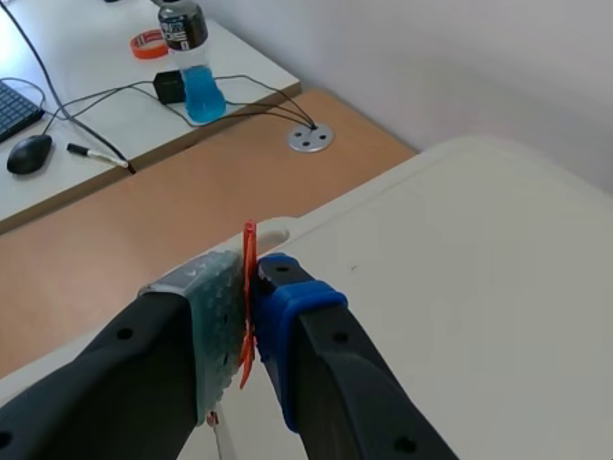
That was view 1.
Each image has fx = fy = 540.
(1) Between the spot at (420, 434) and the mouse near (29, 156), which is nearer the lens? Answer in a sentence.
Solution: The spot at (420, 434) is closer.
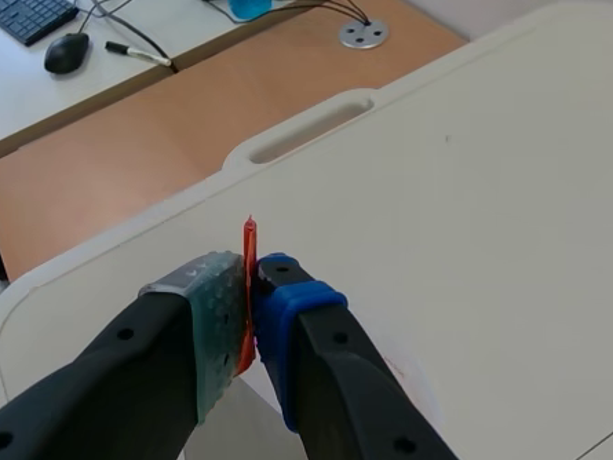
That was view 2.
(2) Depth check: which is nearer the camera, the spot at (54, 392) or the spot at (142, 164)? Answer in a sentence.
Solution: The spot at (54, 392) is in front.
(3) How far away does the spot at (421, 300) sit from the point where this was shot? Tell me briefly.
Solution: Approximately 31.2 cm.
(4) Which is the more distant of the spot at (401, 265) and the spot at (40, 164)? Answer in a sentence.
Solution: It would be the spot at (40, 164).
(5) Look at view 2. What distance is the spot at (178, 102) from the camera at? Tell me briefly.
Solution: About 80.1 cm from the camera.
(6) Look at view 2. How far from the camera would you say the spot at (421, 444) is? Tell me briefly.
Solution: Looks like 6.4 cm.
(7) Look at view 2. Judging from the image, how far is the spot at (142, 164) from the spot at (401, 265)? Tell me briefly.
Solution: Around 49.8 cm, point to point.
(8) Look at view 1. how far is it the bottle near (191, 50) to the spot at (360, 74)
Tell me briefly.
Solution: 27.4 cm
